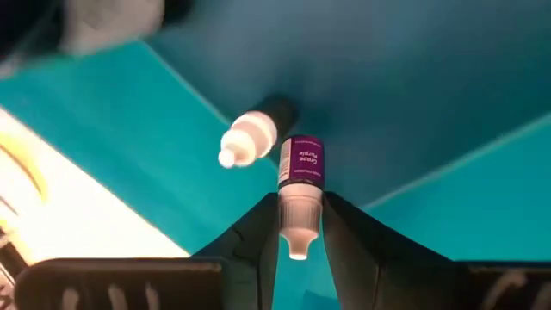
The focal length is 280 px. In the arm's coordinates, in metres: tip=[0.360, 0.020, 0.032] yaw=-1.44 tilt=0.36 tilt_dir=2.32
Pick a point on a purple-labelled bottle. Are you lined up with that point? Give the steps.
Purple-labelled bottle: at (300, 164)
Spot straight below the gripper: (303, 206)
Error right in the picture ≈ -0.003 m
Error up in the picture ≈ 0.017 m
Picture right, in the arm's axes = (cos(yaw), sin(yaw)) = (cos(-1.44), sin(-1.44)) = (0.130, -0.991)
Picture up, in the arm's axes = (-sin(yaw), cos(yaw)) = (0.991, 0.130)
Move = error right * picture right + error up * picture up = -0.003 * (0.130, -0.991) + 0.017 * (0.991, 0.130) = (0.016, 0.005) m
Target = tip + move = (0.360, 0.020) + (0.016, 0.005) = (0.376, 0.025) m
Distance to move = sqrt(0.016^2 + 0.005^2) = 0.017 m
Lined up (within 0.02 m)? 0.017 < 0.02, so yes
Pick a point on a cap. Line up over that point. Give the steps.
Cap: at (299, 207)
Spot straight below the gripper: (303, 206)
Error right in the picture ≈ 0.001 m
Error up in the picture ≈ 0.009 m
Picture right, in the arm's axes = (cos(yaw), sin(yaw)) = (cos(-1.44), sin(-1.44)) = (0.130, -0.991)
Picture up, in the arm's axes = (-sin(yaw), cos(yaw)) = (0.991, 0.130)
Move = error right * picture right + error up * picture up = 0.001 * (0.130, -0.991) + 0.009 * (0.991, 0.130) = (0.009, 0.000) m
Target = tip + move = (0.360, 0.020) + (0.009, 0.000) = (0.369, 0.020) m
Distance to move = sqrt(0.009^2 + 0.000^2) = 0.009 m
Lined up before the move (within 0.02 m)? 0.009 < 0.02, so yes
